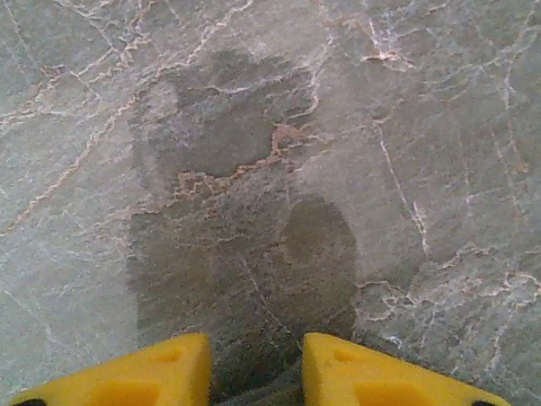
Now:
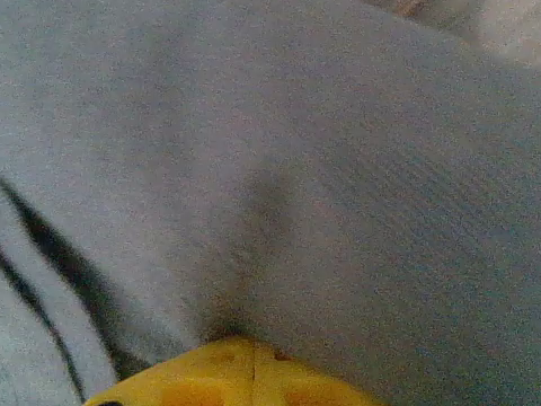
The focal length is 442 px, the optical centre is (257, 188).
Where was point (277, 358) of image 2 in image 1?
on the gripper
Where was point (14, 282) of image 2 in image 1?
out of view
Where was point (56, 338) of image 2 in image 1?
out of view
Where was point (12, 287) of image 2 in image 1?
out of view
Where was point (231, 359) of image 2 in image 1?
on the gripper
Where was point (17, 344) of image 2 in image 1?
out of view
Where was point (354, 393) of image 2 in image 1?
on the gripper
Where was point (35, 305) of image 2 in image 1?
out of view
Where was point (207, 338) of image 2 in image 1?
on the gripper
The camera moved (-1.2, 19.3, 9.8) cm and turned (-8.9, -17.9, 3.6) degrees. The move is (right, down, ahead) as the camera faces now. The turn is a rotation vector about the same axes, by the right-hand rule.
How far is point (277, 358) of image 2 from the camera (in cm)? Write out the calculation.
Same point in image 1: it moves with the camera, so can't triangulate
Depth: about 7.8 cm
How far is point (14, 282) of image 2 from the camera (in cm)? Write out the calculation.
Same point in image 1: out of view, so can't triangulate
Depth: about 11.1 cm
